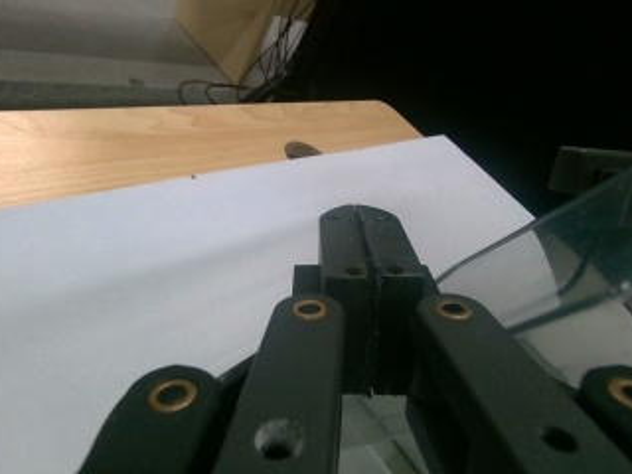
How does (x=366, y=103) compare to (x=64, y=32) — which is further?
(x=64, y=32)

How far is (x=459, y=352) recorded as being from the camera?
0.208 ft

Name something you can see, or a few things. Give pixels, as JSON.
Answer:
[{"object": "lid", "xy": [605, 267]}]

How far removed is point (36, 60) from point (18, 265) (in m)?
1.55

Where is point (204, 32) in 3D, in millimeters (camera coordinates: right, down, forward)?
(-514, -942, 1958)

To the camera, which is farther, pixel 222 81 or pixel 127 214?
pixel 222 81

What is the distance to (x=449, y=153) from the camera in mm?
540

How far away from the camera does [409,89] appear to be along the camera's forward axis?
1216 mm

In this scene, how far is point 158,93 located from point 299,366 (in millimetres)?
1720

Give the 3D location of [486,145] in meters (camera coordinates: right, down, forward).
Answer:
(0.433, -0.233, 1.091)

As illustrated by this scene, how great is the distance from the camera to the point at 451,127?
114.7cm

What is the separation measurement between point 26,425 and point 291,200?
0.21 m

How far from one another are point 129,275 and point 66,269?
28 mm

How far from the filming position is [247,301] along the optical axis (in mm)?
240

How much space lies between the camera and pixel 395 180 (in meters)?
0.42

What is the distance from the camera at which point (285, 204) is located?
0.32 meters

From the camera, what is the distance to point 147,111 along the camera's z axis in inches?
13.70

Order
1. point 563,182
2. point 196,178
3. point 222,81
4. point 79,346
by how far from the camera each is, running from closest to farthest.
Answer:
point 79,346 < point 563,182 < point 196,178 < point 222,81
